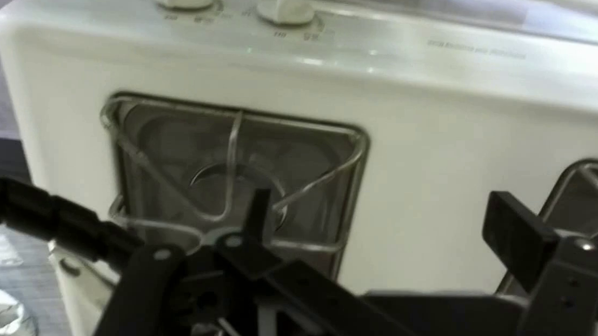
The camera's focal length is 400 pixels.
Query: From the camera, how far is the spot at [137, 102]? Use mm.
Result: It's roughly 321 millimeters from the lens.
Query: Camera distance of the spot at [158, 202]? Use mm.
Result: Approximately 377 millimeters.
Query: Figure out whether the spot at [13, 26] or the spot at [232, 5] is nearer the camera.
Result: The spot at [13, 26] sits closer.
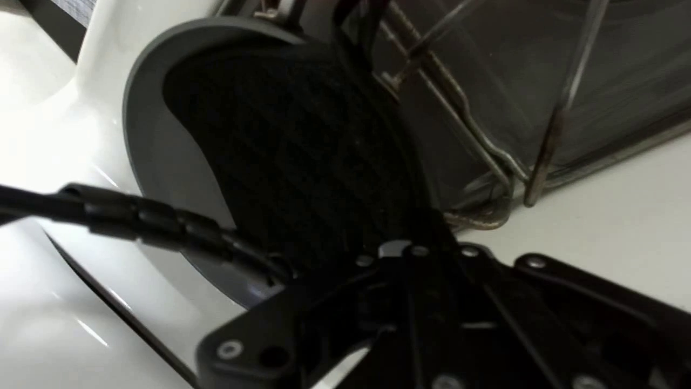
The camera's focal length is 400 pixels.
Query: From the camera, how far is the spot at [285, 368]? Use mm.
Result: It's roughly 86 millimeters from the lens.
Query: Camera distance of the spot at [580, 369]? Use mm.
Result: Approximately 73 millimeters.
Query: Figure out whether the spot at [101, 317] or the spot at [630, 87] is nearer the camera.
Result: The spot at [630, 87] sits closer.
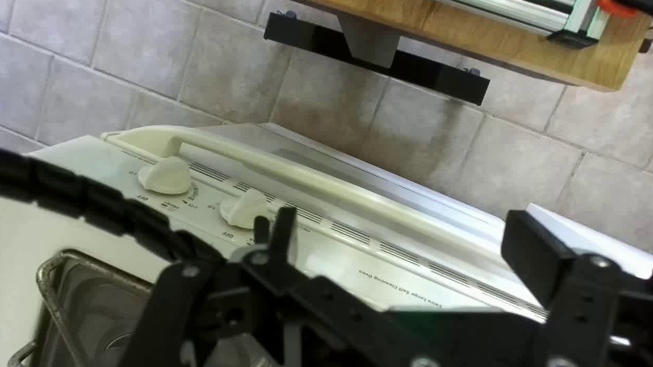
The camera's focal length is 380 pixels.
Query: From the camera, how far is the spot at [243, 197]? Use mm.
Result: It's roughly 372 millimeters from the lens.
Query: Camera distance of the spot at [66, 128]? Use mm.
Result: Approximately 1284 millimeters.
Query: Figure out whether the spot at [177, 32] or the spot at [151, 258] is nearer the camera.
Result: The spot at [151, 258] sits closer.
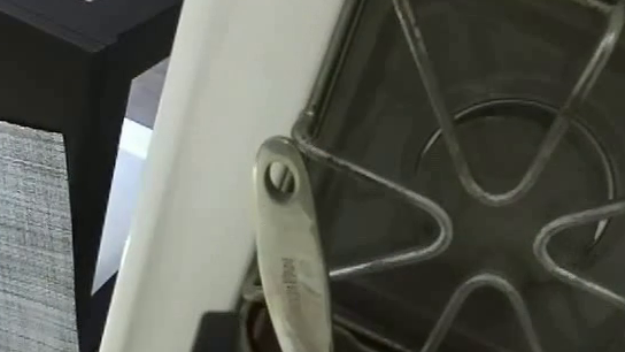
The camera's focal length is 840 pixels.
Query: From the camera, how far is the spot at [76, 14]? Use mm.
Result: It's roughly 703 millimeters from the lens.
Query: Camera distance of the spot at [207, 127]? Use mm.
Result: Approximately 444 millimeters.
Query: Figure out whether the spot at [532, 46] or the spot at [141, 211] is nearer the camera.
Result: The spot at [532, 46] sits closer.
